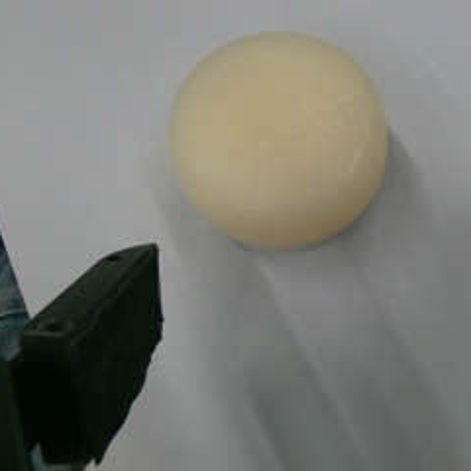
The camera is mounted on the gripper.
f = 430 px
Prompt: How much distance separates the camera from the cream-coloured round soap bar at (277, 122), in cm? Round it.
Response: 12

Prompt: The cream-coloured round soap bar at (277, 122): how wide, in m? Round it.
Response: 0.06

